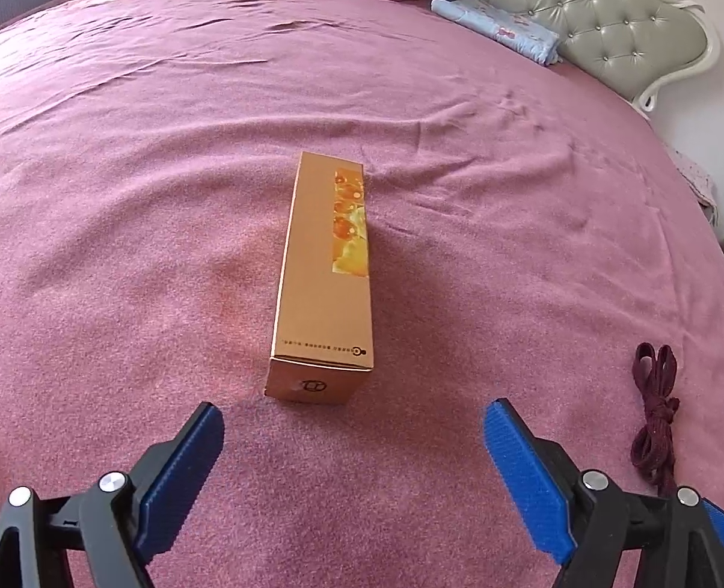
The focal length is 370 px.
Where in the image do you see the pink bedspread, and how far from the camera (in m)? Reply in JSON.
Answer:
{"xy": [112, 177], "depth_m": 0.190}

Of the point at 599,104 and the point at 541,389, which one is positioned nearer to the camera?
the point at 541,389

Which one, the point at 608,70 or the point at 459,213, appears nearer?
the point at 459,213

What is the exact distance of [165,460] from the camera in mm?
73

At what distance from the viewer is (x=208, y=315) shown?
156 millimetres

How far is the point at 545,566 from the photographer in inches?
4.75

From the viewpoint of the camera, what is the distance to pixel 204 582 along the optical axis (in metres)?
0.092

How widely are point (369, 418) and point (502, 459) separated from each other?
6.8cm

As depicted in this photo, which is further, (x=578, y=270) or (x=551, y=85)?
(x=551, y=85)

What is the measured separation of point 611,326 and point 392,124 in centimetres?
24.6

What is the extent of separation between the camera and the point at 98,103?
9.48 inches

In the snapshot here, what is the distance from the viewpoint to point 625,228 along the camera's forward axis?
339mm

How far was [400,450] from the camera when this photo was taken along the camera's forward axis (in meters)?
0.144

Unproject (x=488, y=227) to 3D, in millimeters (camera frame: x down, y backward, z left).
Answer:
(-48, -255, -92)

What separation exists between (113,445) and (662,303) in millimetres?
430

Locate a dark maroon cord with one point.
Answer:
(653,417)

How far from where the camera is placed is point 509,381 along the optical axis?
17.9 cm

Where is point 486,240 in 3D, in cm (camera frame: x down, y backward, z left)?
(-3.7, -24.5, -8.6)

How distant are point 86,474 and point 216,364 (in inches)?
2.93
